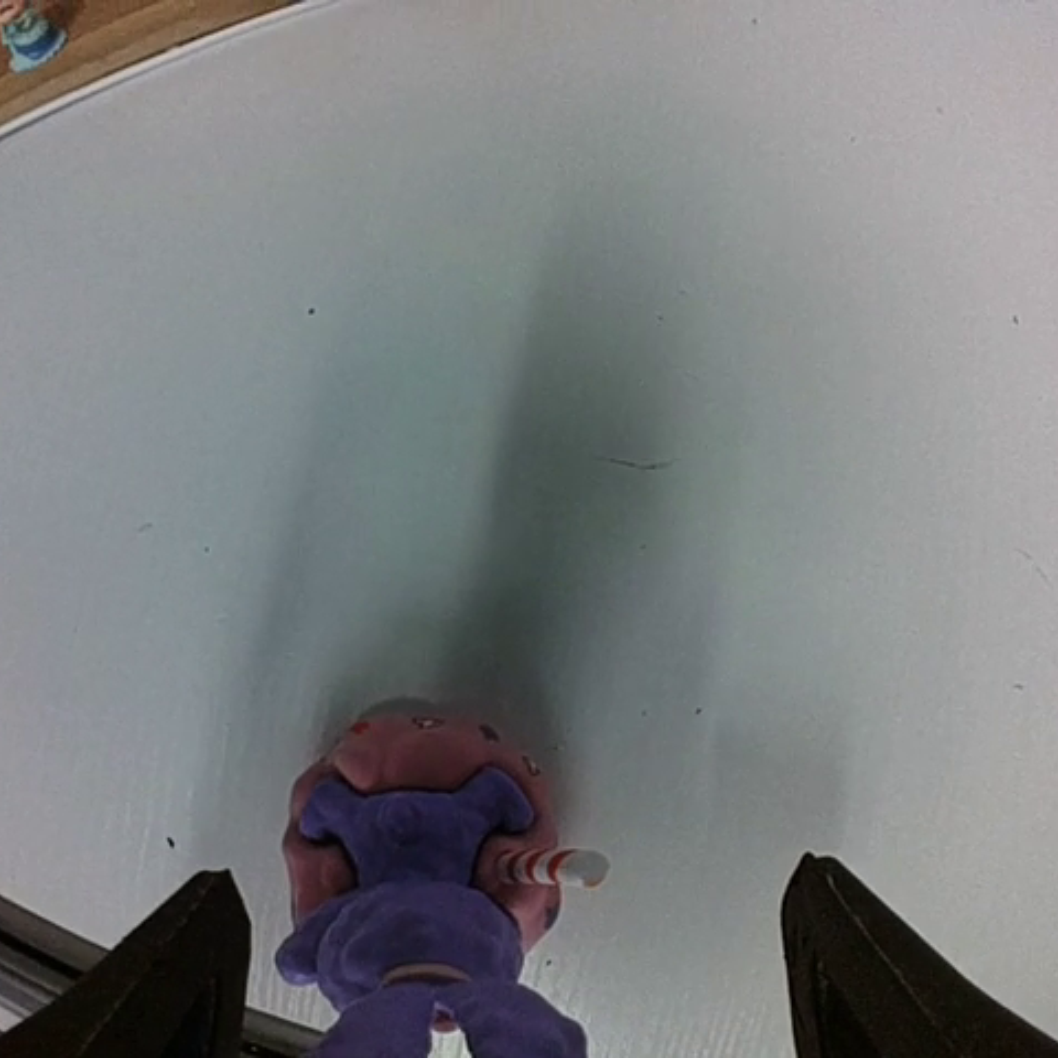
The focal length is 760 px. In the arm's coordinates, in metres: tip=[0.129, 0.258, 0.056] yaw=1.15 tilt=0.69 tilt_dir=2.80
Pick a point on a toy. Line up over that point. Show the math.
Toy: pixel (426, 865)
Spot straight below the gripper: (523, 869)
Error right in the image ≈ -0.017 m
Error up in the image ≈ 0.000 m
Image right, in the arm's axes = (cos(yaw), sin(yaw)) = (cos(1.15), sin(1.15)) = (0.408, 0.913)
Image up, in the arm's axes = (-sin(yaw), cos(yaw)) = (-0.913, 0.408)
Move = error right × image right + error up × image up = -0.017 × (0.408, 0.913) + 0.000 × (-0.913, 0.408) = (-0.007, -0.016) m
Target = tip + move = (0.129, 0.258) + (-0.007, -0.016) = (0.122, 0.242) m
Distance to move = √((-0.007)² + (-0.016)²) = 0.017 m
Lined up already (within 0.02 m)? 0.017 < 0.02, so yes
